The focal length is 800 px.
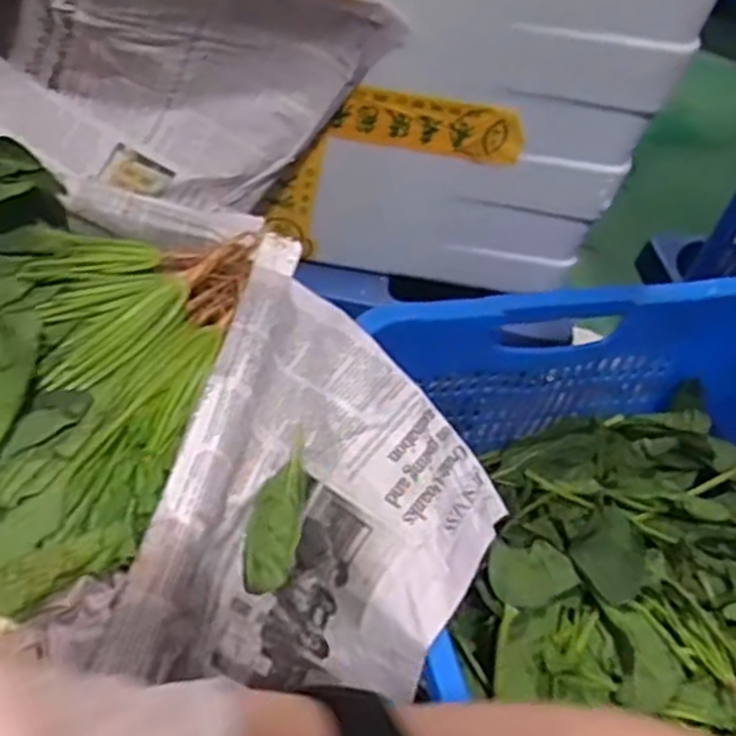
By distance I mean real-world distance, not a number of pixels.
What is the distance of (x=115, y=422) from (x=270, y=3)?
0.36 metres

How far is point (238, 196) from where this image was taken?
2.389 ft

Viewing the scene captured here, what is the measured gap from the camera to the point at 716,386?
2.712 feet

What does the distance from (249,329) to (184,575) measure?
191 mm

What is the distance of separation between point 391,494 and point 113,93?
43.9cm

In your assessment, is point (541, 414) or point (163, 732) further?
point (541, 414)

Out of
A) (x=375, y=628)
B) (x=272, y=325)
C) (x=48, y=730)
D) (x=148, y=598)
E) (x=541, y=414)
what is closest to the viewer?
(x=48, y=730)

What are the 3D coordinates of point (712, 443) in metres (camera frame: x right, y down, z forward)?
(0.320, 0.069, 0.832)

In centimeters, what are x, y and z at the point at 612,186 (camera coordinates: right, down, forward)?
(22.5, -17.3, 79.2)

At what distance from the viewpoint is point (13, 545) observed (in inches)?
20.06

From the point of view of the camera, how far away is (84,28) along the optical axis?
62.0 cm

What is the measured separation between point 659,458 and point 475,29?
45.3 centimetres

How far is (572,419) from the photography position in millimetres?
854

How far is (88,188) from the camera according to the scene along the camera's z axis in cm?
64.6

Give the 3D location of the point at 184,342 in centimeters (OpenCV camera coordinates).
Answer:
(-14.6, -2.0, 61.8)

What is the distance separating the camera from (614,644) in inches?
26.31

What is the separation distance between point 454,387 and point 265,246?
0.755 ft

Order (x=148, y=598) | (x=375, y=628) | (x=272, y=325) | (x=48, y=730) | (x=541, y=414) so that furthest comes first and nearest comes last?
(x=541, y=414) → (x=272, y=325) → (x=375, y=628) → (x=148, y=598) → (x=48, y=730)

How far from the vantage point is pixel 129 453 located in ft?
1.87

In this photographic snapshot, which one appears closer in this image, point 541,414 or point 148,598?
point 148,598

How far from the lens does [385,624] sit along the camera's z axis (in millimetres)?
526

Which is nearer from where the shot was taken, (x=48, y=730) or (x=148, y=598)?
(x=48, y=730)

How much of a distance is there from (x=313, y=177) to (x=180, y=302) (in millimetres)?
244
